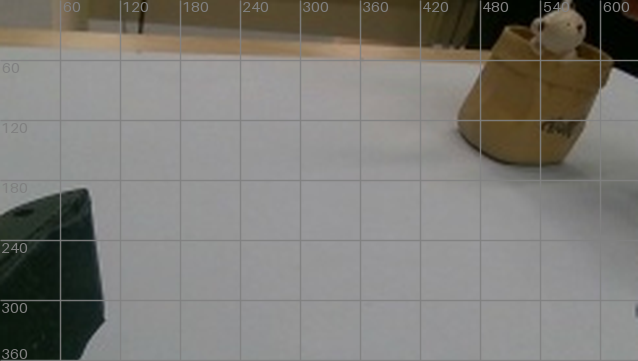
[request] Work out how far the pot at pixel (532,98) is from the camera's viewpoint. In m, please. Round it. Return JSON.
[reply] {"answer_m": 0.36}
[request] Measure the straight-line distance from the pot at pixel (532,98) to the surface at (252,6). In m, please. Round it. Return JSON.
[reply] {"answer_m": 1.42}
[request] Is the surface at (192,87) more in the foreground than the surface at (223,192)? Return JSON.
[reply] {"answer": false}
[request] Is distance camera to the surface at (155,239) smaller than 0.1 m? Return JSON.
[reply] {"answer": false}
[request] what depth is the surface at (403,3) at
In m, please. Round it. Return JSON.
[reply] {"answer_m": 1.88}
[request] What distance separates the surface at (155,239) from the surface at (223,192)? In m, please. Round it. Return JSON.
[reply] {"answer_m": 0.05}
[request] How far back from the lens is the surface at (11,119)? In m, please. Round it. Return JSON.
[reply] {"answer_m": 0.29}
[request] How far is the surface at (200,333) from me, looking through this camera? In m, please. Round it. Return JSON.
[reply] {"answer_m": 0.20}
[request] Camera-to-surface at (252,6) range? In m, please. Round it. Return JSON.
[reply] {"answer_m": 1.67}
